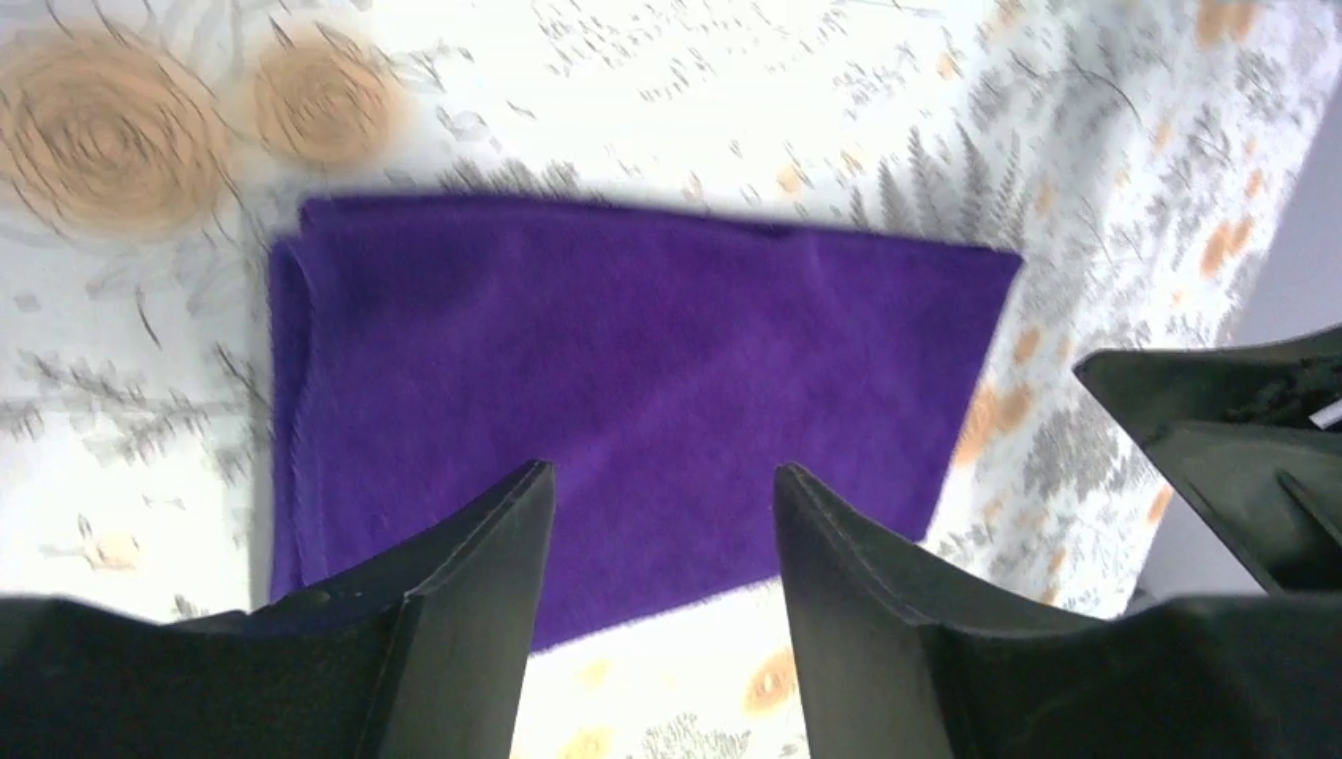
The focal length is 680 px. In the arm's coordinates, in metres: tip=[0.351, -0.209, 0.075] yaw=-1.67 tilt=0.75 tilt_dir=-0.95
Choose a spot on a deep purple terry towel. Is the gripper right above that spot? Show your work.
Deep purple terry towel: at (673, 351)
Spot straight below the gripper: (532, 376)
Gap right in the image ≈ 0.049 m
Gap up in the image ≈ -0.002 m
Image right, in the arm's axes = (cos(yaw), sin(yaw)) = (cos(-1.67), sin(-1.67)) = (-0.099, -0.995)
Image up, in the arm's axes = (-sin(yaw), cos(yaw)) = (0.995, -0.099)
Move = gap right · image right + gap up · image up = 0.049 · (-0.099, -0.995) + (-0.002) · (0.995, -0.099) = (-0.007, -0.049) m
Target = tip + move = (0.351, -0.209) + (-0.007, -0.049) = (0.344, -0.258) m
Length of the move = √((-0.007)² + (-0.049)²) = 0.049 m
Lined up (within 0.02 m)? 0.049 ≥ 0.02, so no
